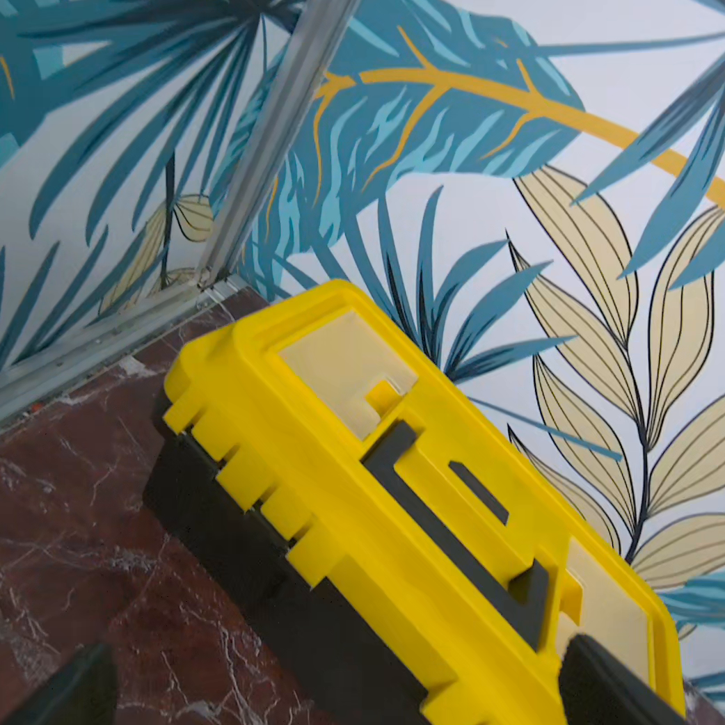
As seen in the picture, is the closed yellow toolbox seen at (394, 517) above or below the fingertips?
above
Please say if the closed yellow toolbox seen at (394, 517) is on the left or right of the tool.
right
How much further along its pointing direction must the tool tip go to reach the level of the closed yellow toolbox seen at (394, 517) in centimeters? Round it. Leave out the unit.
12
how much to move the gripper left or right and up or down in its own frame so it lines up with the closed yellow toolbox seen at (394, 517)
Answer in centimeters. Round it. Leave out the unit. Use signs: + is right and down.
(3, 7)
